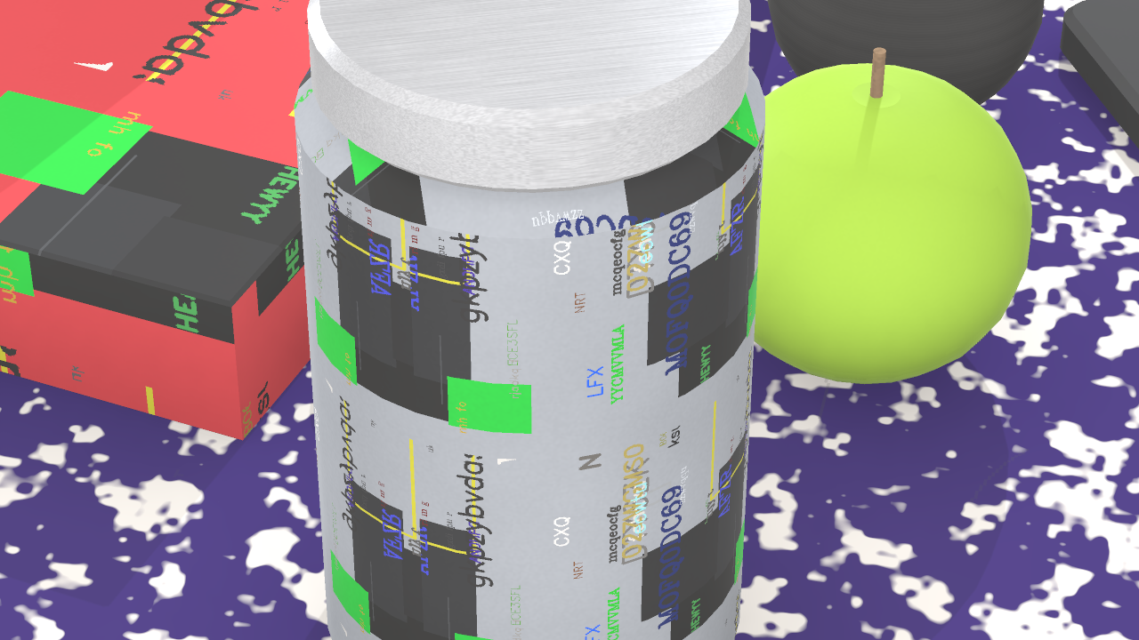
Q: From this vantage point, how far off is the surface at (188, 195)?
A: about 0.583 metres
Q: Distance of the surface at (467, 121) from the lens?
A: about 0.425 metres
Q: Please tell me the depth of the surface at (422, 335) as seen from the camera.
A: about 0.448 metres
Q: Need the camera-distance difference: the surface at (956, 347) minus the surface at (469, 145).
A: about 0.141 metres
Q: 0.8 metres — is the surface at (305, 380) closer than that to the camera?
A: yes
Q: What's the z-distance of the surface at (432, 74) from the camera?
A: about 0.432 metres
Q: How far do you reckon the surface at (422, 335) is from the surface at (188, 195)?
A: about 0.148 metres
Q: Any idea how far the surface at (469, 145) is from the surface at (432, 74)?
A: about 0.013 metres
